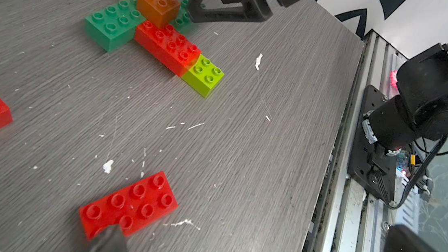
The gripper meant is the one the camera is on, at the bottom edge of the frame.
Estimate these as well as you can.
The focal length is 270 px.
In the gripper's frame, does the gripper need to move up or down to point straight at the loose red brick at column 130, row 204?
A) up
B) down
B)
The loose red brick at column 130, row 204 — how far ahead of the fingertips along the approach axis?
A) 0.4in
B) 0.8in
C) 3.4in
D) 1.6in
C)
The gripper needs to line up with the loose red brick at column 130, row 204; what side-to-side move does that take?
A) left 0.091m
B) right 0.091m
A)
